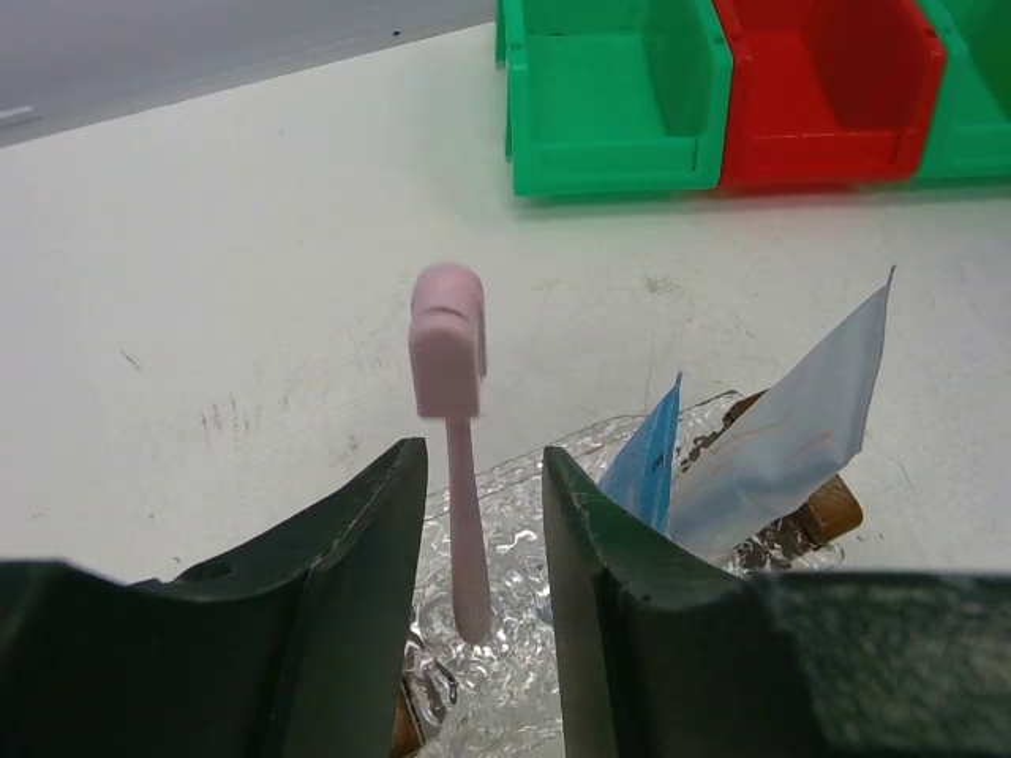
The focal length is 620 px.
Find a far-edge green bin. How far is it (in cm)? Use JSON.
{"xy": [620, 82], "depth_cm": 43.1}
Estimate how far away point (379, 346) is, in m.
0.339
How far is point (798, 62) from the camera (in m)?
0.445
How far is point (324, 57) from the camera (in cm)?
45.2
